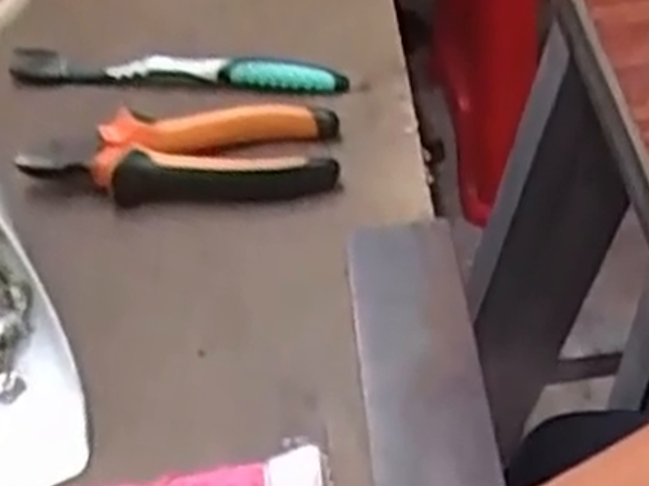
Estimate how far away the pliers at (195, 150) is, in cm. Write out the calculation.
Opposite edges: (17, 168), (333, 158)
Real size parallel to the image plane: about 15.5 cm
Size in the image = sqrt((333 - 17)^2 + (168 - 158)^2) = 316 px
Focal length: about 1180 px
Depth = focal length * real size / size in the image = 1180 * 15.5 / 316 = 57.9 cm
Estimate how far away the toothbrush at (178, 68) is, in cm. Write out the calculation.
Opposite edges: (10, 65), (349, 78)
Real size parallel to the image plane: about 18.2 cm
Size in the image = sqrt((349 - 10)^2 + (78 - 65)^2) = 339 px
Depth = focal length * real size / size in the image = 1180 * 18.2 / 339 = 63.4 cm
